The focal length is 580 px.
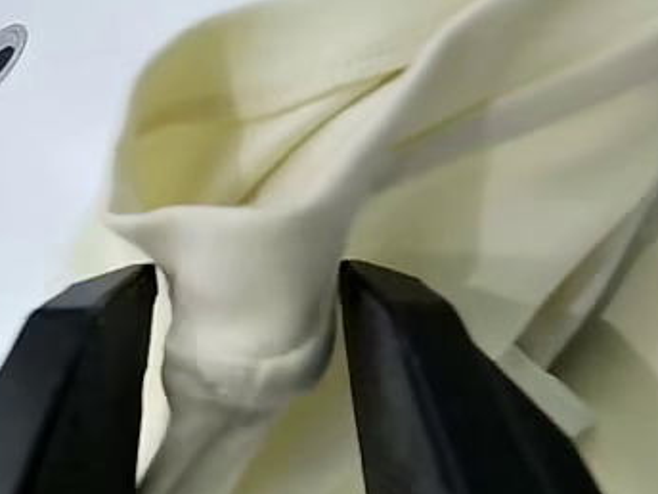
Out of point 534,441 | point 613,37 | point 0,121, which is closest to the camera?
point 534,441

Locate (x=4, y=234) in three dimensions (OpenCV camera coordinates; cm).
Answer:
(-15.7, -0.6, 27.0)

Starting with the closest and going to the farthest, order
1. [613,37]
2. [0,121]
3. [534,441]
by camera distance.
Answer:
1. [534,441]
2. [613,37]
3. [0,121]

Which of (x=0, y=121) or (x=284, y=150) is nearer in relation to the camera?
(x=284, y=150)

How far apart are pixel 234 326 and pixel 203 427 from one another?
17mm

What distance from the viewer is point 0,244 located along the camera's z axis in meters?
0.267

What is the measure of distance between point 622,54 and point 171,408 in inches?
3.66

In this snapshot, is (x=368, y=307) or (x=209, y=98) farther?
(x=209, y=98)

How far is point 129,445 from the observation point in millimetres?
76

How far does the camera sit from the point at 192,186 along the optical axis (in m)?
0.104

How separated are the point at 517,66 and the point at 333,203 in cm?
4.4

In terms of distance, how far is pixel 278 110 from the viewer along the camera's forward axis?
11.0cm

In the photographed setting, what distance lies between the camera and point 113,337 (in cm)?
7.3

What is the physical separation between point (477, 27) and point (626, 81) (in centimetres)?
2.8

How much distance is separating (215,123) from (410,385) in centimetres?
6.5

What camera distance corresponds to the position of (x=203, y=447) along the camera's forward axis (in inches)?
3.34

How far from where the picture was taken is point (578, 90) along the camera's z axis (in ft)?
0.338

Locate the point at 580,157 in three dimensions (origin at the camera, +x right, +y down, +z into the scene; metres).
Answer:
(0.044, -0.016, 0.107)

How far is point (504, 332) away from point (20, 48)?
1.306ft

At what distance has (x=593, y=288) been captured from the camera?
11.2 centimetres

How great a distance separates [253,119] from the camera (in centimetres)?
11.1

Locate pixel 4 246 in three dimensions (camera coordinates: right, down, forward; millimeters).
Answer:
(-153, -1, 264)

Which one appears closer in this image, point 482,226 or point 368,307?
point 368,307
